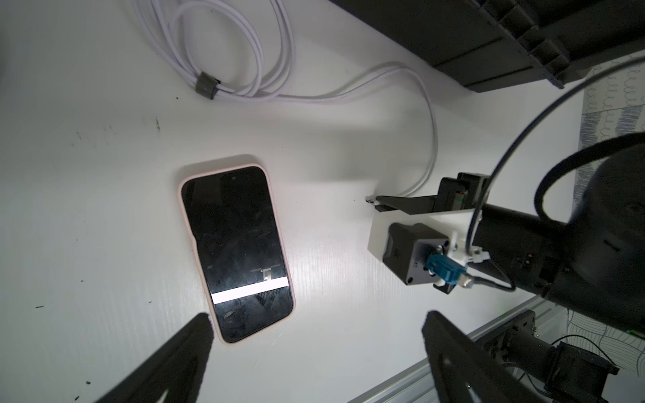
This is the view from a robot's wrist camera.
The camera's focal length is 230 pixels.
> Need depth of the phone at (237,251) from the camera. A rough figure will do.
~20 centimeters
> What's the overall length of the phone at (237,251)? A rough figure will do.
~15 centimeters
